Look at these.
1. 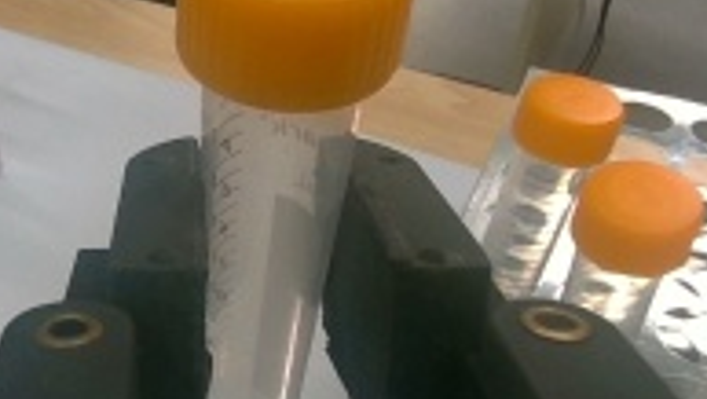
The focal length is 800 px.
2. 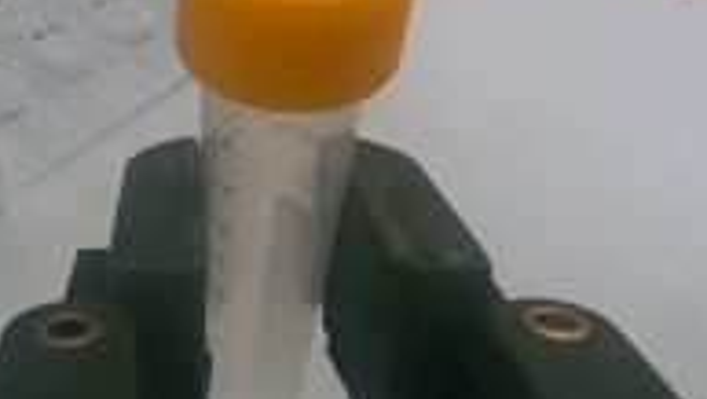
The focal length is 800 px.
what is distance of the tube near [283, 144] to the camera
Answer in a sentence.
The distance between the lens and the tube near [283, 144] is 0.070 m.
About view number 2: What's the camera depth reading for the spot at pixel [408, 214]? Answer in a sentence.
The z-distance from the camera to the spot at pixel [408, 214] is 0.086 m.
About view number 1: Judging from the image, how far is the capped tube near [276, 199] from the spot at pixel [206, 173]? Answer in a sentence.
The spot at pixel [206, 173] lies at a distance from the capped tube near [276, 199] of about 0.008 m.
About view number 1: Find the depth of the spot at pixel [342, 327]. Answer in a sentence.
The depth of the spot at pixel [342, 327] is 0.093 m.
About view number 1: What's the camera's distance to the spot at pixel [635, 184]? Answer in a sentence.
Along the camera's viewing axis, the spot at pixel [635, 184] is 0.156 m out.
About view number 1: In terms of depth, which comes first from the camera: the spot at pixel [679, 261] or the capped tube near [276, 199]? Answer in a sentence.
Comparing how far the spot at pixel [679, 261] and the capped tube near [276, 199] are from the camera, the nearer is the capped tube near [276, 199].
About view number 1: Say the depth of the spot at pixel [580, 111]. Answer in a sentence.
The estimated depth of the spot at pixel [580, 111] from the camera is 0.178 m.
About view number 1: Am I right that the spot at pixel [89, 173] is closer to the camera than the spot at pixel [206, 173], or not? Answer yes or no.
No.
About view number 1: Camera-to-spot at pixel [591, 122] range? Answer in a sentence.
The camera sees the spot at pixel [591, 122] at a depth of 0.176 m.
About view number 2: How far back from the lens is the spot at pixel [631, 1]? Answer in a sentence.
As far as I can tell, the spot at pixel [631, 1] is 0.331 m from the camera.
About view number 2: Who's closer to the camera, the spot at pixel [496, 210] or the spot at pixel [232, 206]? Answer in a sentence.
Between the spot at pixel [496, 210] and the spot at pixel [232, 206], the one closer to the camera is the spot at pixel [232, 206].
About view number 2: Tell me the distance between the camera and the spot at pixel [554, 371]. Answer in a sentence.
The camera is separated from the spot at pixel [554, 371] by 0.070 m.
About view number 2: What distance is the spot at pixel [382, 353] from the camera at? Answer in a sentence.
The spot at pixel [382, 353] appears at a camera distance of 0.081 m.
